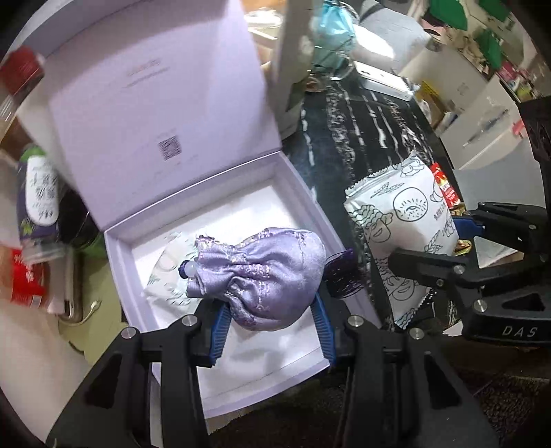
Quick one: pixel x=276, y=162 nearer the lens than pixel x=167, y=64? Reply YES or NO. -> NO.
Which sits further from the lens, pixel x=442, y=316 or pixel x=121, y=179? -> Pixel x=442, y=316.
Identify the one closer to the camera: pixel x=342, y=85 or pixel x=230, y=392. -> Pixel x=230, y=392.
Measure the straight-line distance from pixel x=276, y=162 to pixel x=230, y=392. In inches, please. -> 12.5 in.
